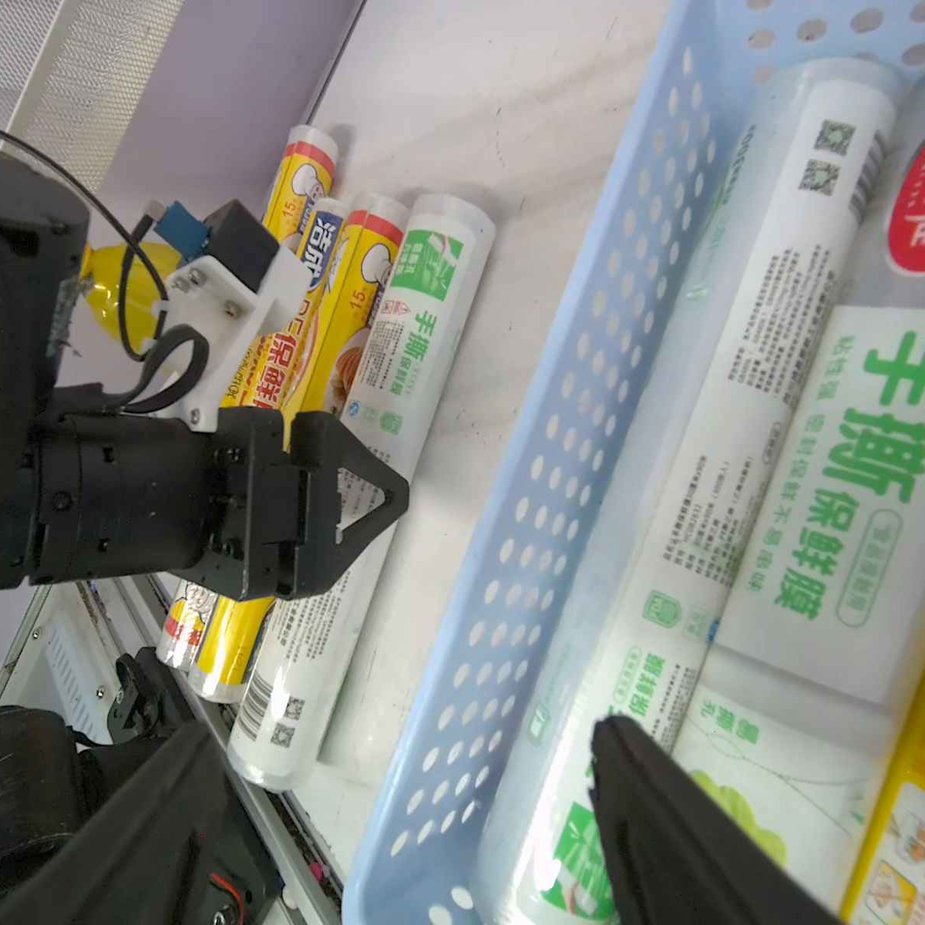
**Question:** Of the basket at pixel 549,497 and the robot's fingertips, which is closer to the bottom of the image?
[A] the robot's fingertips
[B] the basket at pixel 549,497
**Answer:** [A]

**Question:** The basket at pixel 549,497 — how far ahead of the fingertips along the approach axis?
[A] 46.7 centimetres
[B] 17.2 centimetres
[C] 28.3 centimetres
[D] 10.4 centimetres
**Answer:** [D]

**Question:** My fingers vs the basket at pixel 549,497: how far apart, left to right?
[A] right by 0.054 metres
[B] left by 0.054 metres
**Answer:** [A]

